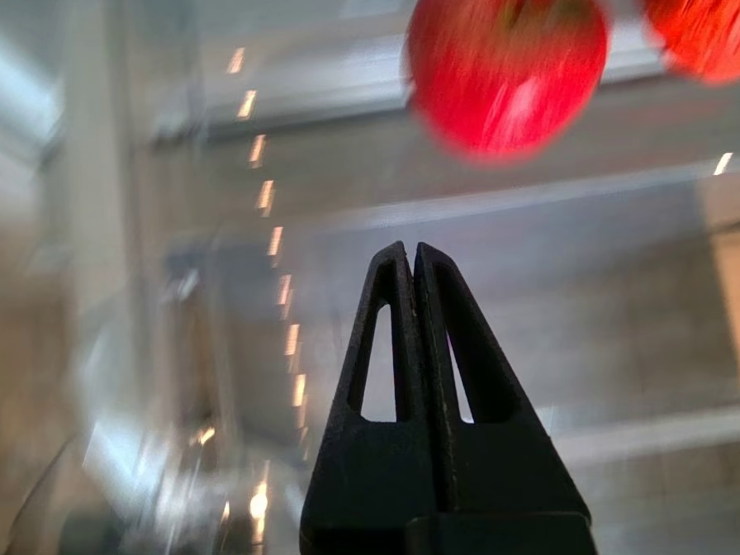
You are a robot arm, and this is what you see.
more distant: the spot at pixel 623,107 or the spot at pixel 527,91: The spot at pixel 623,107.
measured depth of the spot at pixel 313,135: 314mm.
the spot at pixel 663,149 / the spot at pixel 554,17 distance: 193mm.
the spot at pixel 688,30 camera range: 221mm.
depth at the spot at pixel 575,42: 177mm.
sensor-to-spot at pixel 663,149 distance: 325mm.
